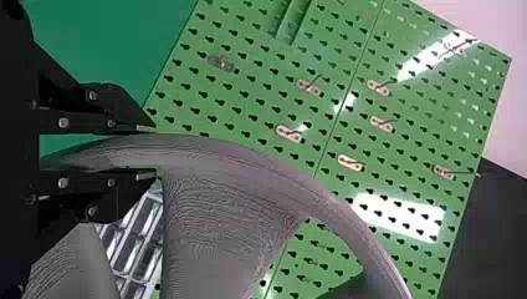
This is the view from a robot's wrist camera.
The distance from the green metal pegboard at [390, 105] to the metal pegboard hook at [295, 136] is 0.319 metres.
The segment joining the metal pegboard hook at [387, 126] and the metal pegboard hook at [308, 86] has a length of 0.268 metres.
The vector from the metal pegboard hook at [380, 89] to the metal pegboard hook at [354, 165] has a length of 0.248 metres.
